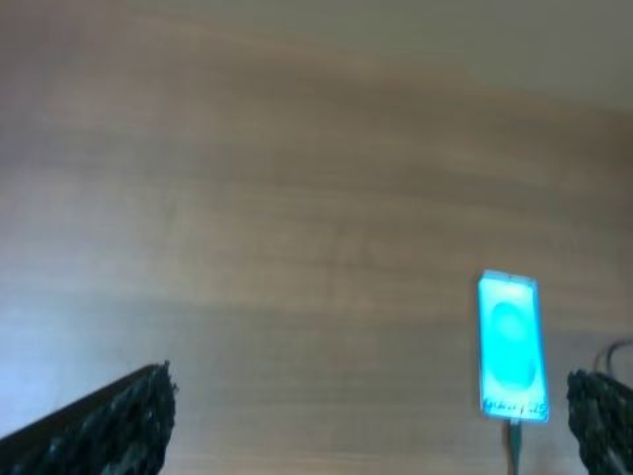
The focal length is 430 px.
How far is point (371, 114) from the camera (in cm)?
55.4
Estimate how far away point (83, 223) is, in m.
0.392
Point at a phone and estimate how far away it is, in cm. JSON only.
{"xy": [513, 376], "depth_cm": 42.9}
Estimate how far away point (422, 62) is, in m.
0.627
